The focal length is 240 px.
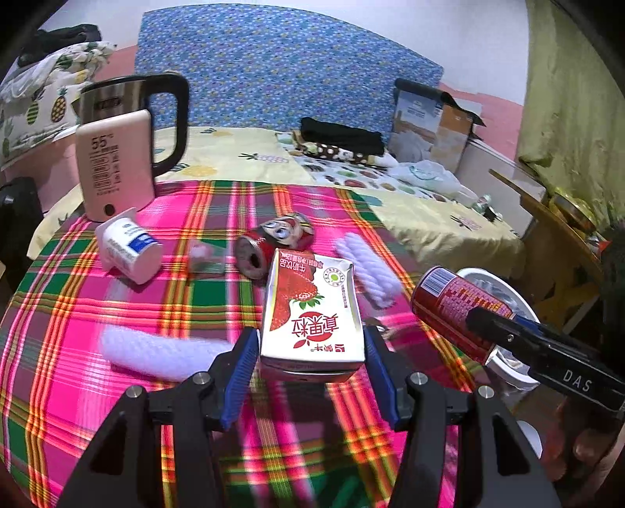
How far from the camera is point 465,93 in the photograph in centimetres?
105.6

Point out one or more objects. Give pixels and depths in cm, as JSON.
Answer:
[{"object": "strawberry milk carton", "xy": [312, 312], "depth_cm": 12.0}]

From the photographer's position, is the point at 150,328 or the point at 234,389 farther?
the point at 150,328

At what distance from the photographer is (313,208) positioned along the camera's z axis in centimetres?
39.9

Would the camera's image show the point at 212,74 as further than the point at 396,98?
No

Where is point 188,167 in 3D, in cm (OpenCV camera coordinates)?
(-38.6, -32.8, 65.5)

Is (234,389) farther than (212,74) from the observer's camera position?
No

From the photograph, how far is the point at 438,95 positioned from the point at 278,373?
131.8 cm

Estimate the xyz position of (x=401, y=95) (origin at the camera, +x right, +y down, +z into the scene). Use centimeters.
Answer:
(56.4, -105.8, 110.6)

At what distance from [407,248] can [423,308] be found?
1.737ft

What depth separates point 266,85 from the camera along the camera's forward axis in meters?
1.02

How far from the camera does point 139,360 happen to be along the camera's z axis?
5.16 inches

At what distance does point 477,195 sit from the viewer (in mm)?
1063

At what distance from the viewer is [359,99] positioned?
1.17 metres

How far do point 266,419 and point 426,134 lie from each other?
139.3 centimetres

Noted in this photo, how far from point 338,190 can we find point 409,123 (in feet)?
3.57

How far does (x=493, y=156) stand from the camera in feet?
3.15

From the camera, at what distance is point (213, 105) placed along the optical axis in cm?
101.5
